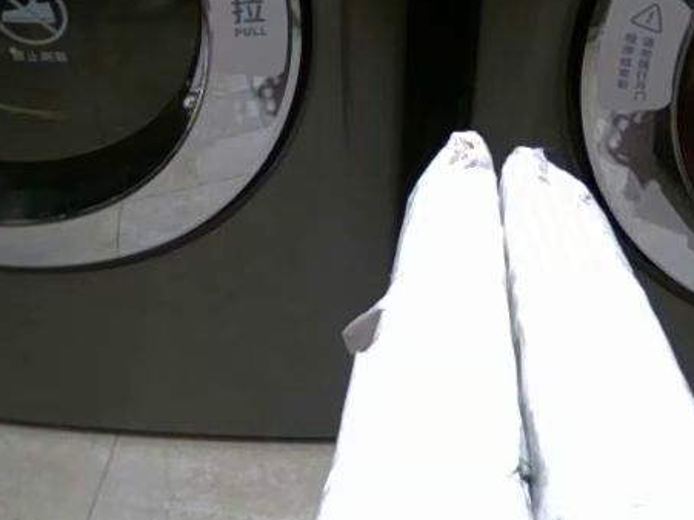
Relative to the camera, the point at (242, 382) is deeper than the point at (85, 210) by 201 mm.
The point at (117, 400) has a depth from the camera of 1116 mm.
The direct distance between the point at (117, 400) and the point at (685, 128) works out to 678 mm.
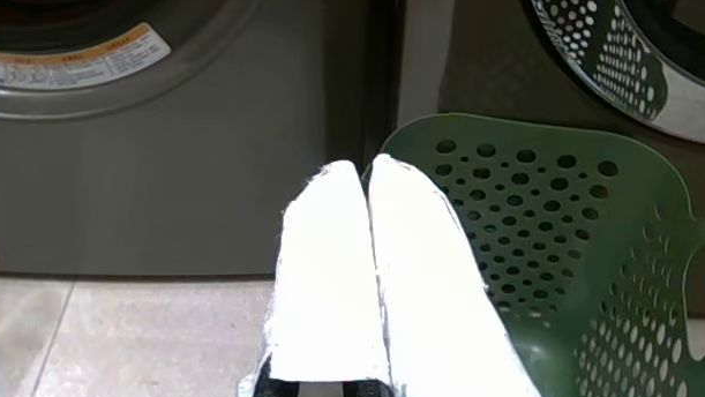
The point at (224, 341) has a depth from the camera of 930 mm.
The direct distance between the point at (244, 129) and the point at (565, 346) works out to 460 mm.
